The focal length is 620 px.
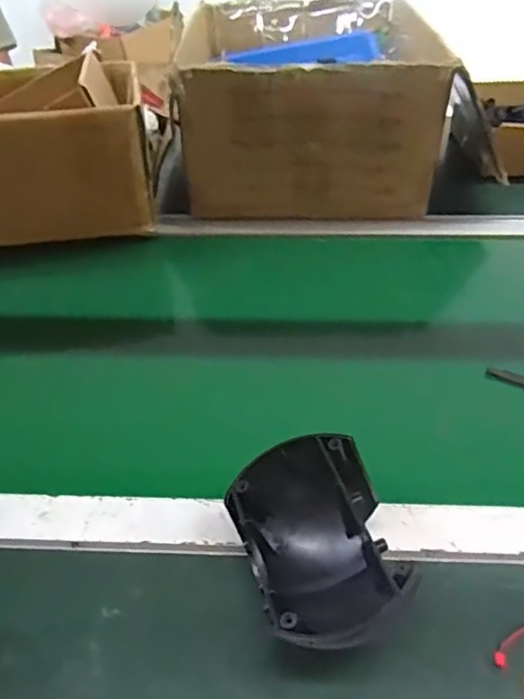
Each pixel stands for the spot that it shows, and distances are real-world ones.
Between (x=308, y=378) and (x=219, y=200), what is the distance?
25.5cm

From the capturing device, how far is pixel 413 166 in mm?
743

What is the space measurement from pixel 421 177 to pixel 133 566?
56.0cm

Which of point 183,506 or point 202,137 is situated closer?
point 183,506

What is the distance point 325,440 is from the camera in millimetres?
390

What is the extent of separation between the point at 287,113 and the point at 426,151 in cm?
16.5

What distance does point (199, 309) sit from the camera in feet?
2.666

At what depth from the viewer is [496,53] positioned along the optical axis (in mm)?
2134

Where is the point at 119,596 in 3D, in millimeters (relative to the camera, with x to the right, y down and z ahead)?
(-92, 159, 386)

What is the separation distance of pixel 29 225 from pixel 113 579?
1.625ft

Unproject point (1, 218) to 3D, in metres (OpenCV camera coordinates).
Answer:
(-0.302, -0.149, 0.737)

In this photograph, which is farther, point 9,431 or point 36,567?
point 9,431

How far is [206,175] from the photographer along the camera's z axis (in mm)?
757

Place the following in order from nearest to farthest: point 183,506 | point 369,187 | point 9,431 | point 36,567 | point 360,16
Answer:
point 36,567, point 183,506, point 9,431, point 369,187, point 360,16

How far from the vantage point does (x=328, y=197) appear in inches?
31.05

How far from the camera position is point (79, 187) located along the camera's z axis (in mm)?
732

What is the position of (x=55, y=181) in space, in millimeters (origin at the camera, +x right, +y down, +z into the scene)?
(-234, -187, 722)

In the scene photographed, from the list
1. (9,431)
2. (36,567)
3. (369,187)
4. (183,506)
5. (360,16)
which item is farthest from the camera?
(360,16)

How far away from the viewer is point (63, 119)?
0.678 m

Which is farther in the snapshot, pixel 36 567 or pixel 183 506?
pixel 183 506

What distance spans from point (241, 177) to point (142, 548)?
1.608 ft

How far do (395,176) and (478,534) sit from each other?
472 mm

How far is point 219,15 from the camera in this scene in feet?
3.349
